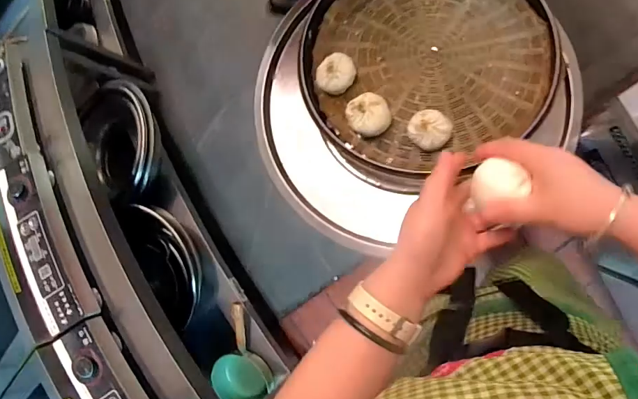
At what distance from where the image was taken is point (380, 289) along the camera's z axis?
341 mm

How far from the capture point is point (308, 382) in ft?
1.067

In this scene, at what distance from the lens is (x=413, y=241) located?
339 mm

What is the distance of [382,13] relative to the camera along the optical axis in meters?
0.682

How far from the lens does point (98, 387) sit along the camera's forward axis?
2.314 ft

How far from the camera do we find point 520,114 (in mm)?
605

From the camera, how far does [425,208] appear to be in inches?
13.51

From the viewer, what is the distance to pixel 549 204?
305 millimetres
